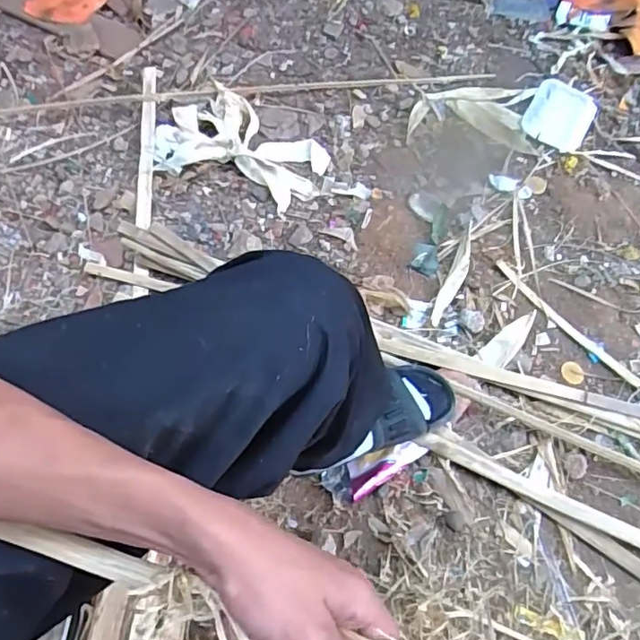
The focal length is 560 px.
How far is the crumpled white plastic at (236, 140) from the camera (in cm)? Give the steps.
Endpoints: (155, 133), (318, 190)
Real size ≈ 31.8 cm
Size in pixels = √((318 - 155)² + (190 - 133)²) = 173 px
Distance from the camera = focal length · real size / size in pixels = 560 · 31.8 / 173 = 102.9 cm
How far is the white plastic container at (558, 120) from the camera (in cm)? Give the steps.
Endpoints: (530, 102), (588, 131)
Real size ≈ 12.9 cm
Size in pixels = √((588 - 530)² + (131 - 102)²) = 65 px
Distance from the camera = focal length · real size / size in pixels = 560 · 12.9 / 65 = 111.1 cm
